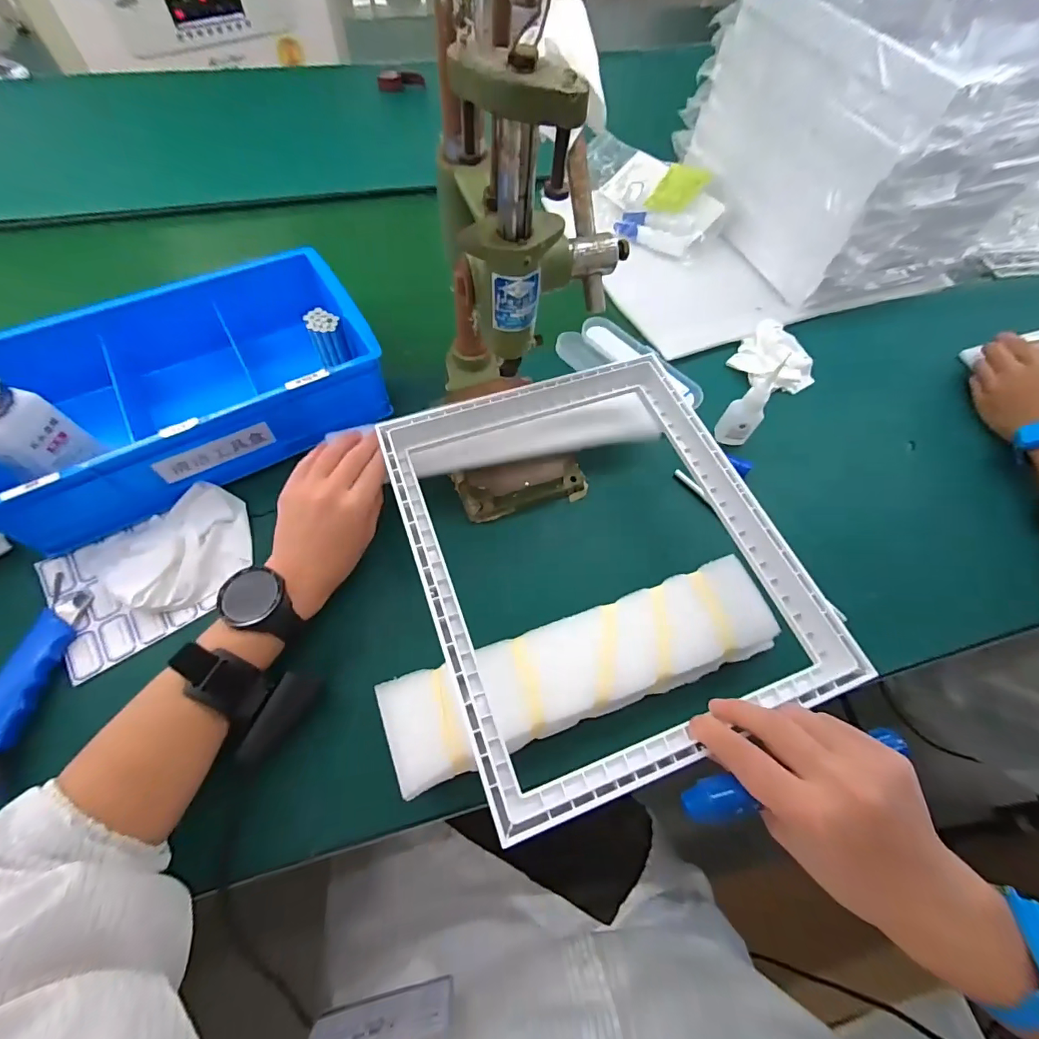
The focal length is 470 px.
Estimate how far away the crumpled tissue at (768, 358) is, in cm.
58.4
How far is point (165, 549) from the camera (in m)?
0.422
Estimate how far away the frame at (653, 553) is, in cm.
37.3
